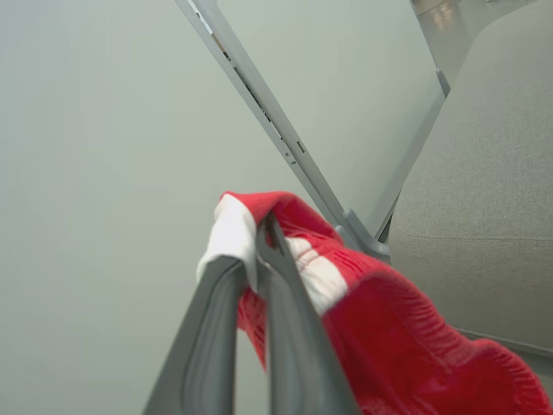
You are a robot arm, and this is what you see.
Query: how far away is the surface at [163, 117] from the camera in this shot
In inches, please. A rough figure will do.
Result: 21 inches from the camera.
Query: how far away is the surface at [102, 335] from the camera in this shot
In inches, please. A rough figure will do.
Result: 18 inches from the camera.
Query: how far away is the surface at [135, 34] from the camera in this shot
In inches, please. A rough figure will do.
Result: 20 inches from the camera.
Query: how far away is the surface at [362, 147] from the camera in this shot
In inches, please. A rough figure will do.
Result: 37 inches from the camera.
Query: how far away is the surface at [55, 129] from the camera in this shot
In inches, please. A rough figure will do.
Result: 16 inches from the camera.
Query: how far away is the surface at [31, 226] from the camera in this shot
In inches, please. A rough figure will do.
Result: 15 inches from the camera.
